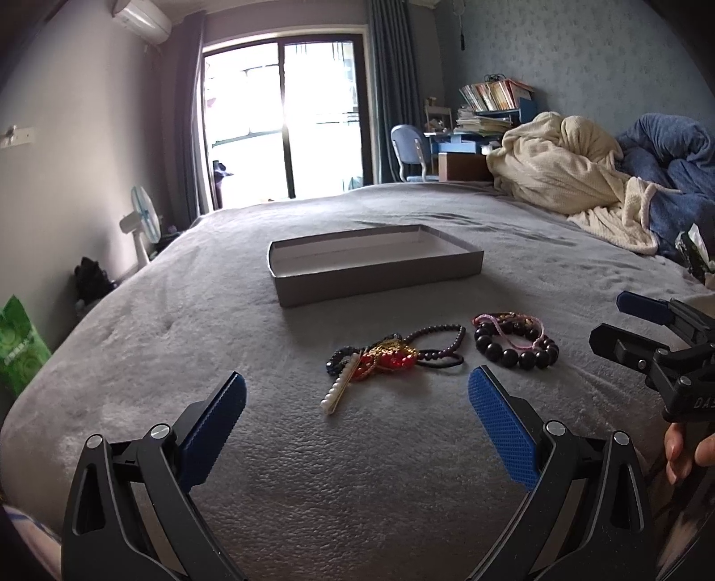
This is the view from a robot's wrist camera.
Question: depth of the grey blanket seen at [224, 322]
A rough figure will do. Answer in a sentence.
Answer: The distance between the lens and the grey blanket seen at [224, 322] is 11 inches.

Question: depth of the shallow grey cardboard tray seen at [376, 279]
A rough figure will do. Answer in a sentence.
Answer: The distance between the lens and the shallow grey cardboard tray seen at [376, 279] is 13 inches.

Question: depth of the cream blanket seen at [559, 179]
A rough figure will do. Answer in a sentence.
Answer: The distance between the lens and the cream blanket seen at [559, 179] is 32 inches.

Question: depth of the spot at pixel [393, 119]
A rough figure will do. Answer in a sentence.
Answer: The distance between the lens and the spot at pixel [393, 119] is 87 inches.

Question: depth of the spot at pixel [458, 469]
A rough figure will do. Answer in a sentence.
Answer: The distance between the lens and the spot at pixel [458, 469] is 5 inches.

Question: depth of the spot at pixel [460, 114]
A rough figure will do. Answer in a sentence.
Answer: The distance between the lens and the spot at pixel [460, 114] is 71 inches.

